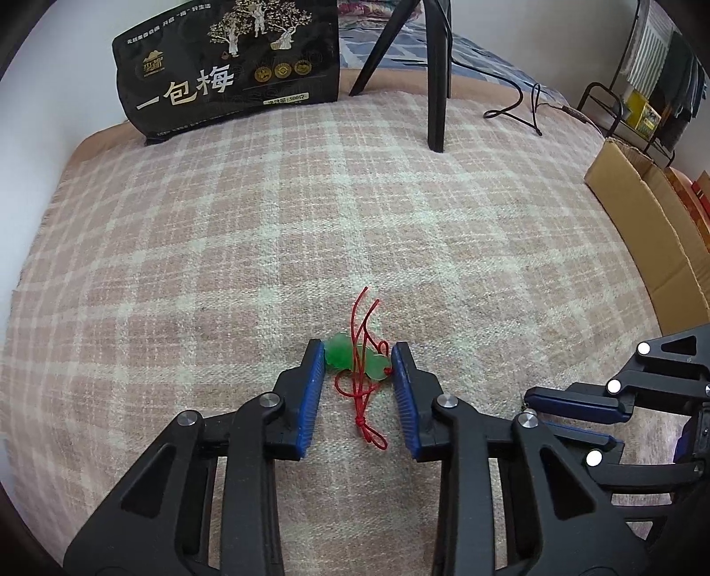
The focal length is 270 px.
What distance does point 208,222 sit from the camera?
15.6 cm

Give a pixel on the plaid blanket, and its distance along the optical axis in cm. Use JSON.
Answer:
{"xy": [266, 230], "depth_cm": 15.4}

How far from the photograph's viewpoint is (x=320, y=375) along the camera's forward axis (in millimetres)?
107

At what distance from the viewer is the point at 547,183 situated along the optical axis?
0.198 metres

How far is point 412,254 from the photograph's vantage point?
0.150 meters

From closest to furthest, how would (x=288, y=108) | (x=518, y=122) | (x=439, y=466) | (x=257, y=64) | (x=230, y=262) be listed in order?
(x=439, y=466), (x=230, y=262), (x=257, y=64), (x=288, y=108), (x=518, y=122)

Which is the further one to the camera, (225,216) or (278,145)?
(278,145)

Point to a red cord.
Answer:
(361, 398)

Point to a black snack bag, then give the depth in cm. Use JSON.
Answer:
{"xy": [226, 66], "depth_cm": 17.9}

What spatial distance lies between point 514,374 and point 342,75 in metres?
0.374

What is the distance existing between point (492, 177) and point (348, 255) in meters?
0.142

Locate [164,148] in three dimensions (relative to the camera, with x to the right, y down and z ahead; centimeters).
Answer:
(-19.6, -13.5, 20.5)

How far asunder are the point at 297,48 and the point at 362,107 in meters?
0.093

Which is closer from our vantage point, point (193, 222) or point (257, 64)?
point (193, 222)

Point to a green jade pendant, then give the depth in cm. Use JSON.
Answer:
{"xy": [355, 361], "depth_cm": 11.8}

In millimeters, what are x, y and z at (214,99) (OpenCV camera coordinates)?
(-140, -178, 201)

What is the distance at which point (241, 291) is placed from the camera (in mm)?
134

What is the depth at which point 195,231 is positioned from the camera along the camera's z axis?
0.153 metres

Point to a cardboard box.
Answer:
[648, 230]

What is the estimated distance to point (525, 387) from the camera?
0.372 feet

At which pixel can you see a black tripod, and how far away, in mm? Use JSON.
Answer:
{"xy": [435, 75], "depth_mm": 179}

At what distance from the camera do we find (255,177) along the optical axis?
0.583 ft

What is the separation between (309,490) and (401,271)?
0.117 metres
